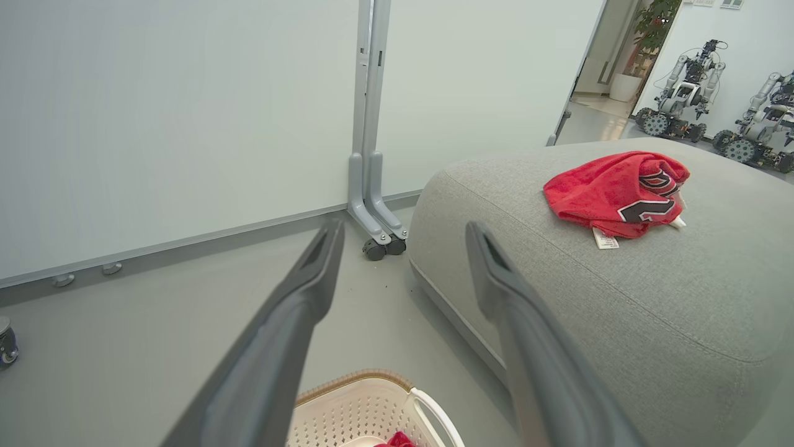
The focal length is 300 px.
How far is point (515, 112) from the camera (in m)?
1.155
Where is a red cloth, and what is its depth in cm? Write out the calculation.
Position in the image: (610, 194)
Opposite edges: (606, 156), (638, 236)
Size in the image = sqrt((638 - 606)^2 + (236 - 156)^2) = 86 px
Physical size: about 11.8 cm
Distance = focal length * physical size / size in the image = 300 * 11.8 / 86 = 41.2 cm
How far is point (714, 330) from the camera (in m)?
0.304
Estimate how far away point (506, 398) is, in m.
0.549
